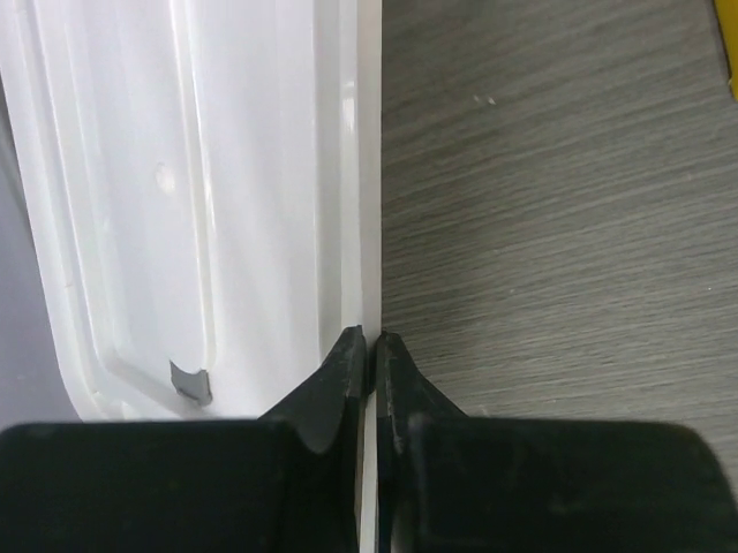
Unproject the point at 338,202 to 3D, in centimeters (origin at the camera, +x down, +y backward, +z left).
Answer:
(-2.1, -14.1, 0.9)

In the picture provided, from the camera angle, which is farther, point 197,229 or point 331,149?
point 197,229

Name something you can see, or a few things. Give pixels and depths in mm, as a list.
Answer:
- white plastic lid (235, 196): 171 mm

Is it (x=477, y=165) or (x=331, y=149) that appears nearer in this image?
(x=331, y=149)

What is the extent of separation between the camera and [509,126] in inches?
8.14

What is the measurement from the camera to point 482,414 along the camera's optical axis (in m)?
0.240

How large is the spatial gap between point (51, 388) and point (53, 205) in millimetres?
214

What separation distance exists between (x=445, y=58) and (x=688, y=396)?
17.6 centimetres

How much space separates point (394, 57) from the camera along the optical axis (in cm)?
21.6

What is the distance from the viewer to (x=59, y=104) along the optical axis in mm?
204

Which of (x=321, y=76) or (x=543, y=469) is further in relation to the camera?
(x=321, y=76)

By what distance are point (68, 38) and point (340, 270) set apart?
0.152m

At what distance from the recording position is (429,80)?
213 millimetres

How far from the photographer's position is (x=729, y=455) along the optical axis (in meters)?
0.206

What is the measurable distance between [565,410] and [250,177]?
0.170 meters

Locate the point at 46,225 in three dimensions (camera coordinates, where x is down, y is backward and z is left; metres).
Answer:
(-0.022, -0.213, 0.137)

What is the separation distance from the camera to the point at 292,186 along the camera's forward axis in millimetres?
153

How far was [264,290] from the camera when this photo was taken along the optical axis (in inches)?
6.76
